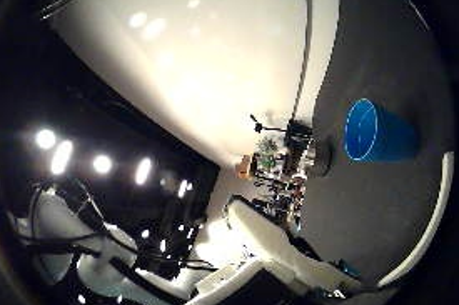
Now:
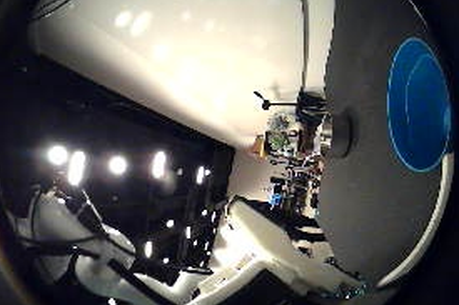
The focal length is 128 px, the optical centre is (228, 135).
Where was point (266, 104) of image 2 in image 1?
[258, 126]
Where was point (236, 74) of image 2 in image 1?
[236, 96]
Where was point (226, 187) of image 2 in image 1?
[206, 205]
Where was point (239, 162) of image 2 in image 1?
[222, 181]
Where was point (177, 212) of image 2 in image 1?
[155, 223]
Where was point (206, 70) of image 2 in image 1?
[209, 88]
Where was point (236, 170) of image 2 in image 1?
[218, 189]
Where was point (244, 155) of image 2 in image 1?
[228, 175]
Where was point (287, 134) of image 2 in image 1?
[274, 157]
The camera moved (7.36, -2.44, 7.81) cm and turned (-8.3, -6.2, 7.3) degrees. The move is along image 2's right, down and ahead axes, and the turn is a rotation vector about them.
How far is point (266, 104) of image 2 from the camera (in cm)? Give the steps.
Same point in image 1: (258, 126)
Lens distortion: small
With the camera's turn undone = (258, 126) rotated by (8.3, 6.2, -7.3) degrees = (271, 102)
Shift in x = 271 - 266 = 5 px, too small to triangulate
Estimated depth: about 122.2 cm
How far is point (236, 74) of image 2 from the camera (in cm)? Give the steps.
Same point in image 1: (236, 96)
Lens distortion: small
With the camera's turn undone = (236, 96) rotated by (8.3, 6.2, -7.3) degrees = (244, 72)
Shift in x = 244 - 236 = 8 px, too small to triangulate
Estimated depth: about 103.6 cm
